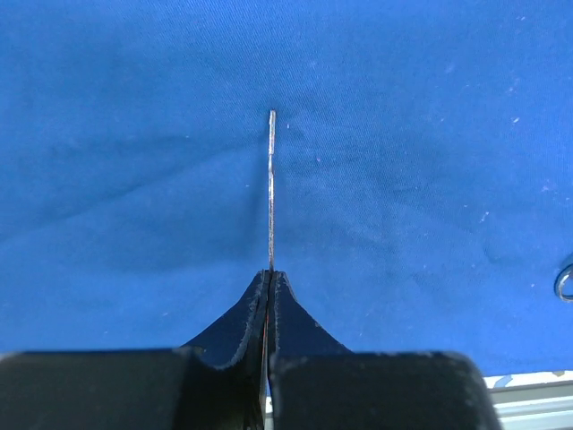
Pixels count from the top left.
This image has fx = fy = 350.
[request] What depth does the camera see the spot at (77,314) at?
[reply] Approximately 6.9 inches.
[request] Answer this for the image: the spot at (300,236) closer to the camera than the spot at (355,77)?
[reply] No.
[request] please estimate depth for the spot at (201,247)
[reply] Approximately 6.5 inches.
[request] Does the spot at (32,56) lie beyond 9 inches of the camera?
[reply] No.
[request] What is the direct line distance between the spot at (77,314) and the spot at (300,236)?
[reply] Approximately 4.7 inches.
[request] Tell me the distance from the viewpoint to the spot at (422,167).
[reply] Approximately 6.2 inches.
[request] i need the depth for the spot at (499,147)
[reply] Approximately 6.2 inches.
